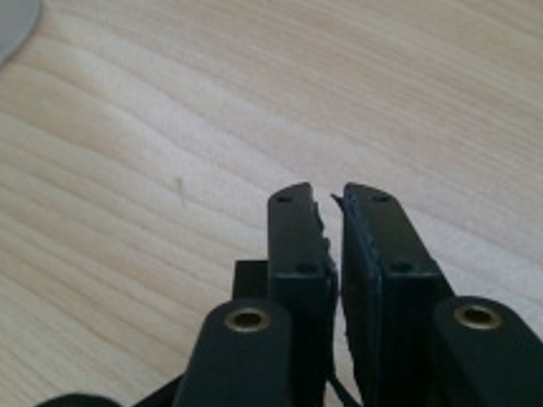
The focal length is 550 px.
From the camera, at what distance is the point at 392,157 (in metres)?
0.16

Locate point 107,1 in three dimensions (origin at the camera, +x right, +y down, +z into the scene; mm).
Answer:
(-59, -73, 198)

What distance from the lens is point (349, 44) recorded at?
0.18m

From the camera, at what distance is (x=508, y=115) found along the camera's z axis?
0.17m

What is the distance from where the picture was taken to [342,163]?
0.535ft

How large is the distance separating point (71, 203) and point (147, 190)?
2.2 centimetres

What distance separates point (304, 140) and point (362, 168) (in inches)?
0.78

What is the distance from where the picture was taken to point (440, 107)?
0.559ft

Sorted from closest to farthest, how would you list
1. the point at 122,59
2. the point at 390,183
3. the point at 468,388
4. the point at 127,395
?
the point at 468,388 → the point at 127,395 → the point at 390,183 → the point at 122,59

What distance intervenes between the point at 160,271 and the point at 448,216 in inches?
3.21

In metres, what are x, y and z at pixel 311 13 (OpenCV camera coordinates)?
(0.014, -0.066, 0.190)

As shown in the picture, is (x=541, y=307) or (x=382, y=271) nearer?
(x=382, y=271)

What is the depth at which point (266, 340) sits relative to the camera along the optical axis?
66mm

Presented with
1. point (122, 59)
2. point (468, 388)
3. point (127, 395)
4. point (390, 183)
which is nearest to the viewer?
point (468, 388)

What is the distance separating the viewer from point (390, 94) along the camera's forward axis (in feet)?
0.57

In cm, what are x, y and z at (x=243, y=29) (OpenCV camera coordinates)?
(-0.9, -6.0, 18.9)

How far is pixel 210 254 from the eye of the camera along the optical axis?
0.499 feet

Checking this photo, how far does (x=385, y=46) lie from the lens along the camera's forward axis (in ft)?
0.60

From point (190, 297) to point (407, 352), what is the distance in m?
0.08

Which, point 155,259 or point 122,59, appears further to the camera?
point 122,59

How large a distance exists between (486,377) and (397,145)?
0.11m

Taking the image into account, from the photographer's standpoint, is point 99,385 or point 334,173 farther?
point 334,173
